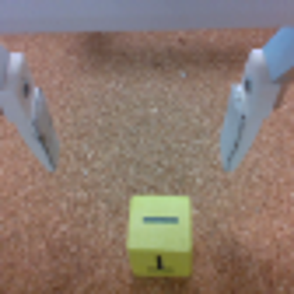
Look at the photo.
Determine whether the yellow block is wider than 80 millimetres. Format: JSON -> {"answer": false}
